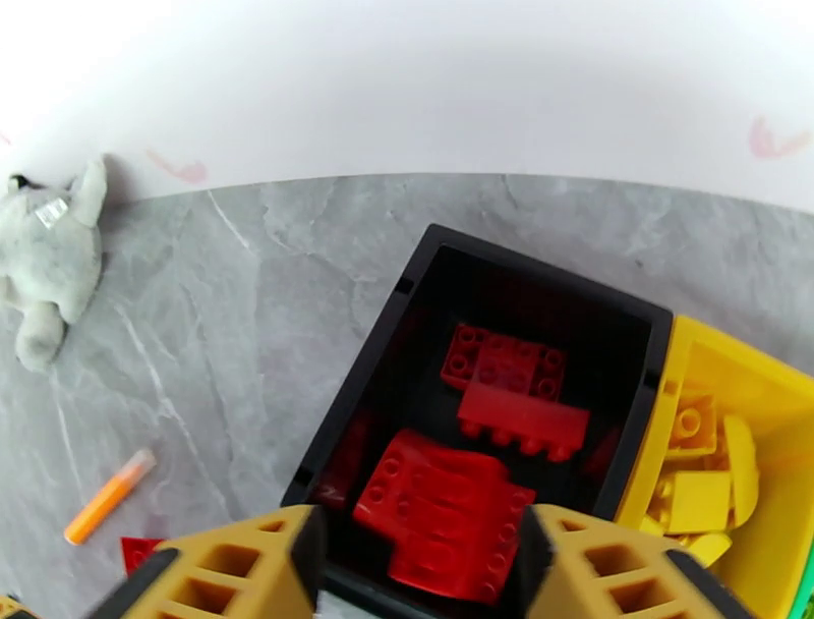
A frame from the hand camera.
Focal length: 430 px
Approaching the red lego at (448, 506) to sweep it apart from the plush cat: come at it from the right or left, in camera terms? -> Left
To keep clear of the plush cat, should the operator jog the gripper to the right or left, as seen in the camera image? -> Right
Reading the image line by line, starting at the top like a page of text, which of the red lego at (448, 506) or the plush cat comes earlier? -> The plush cat
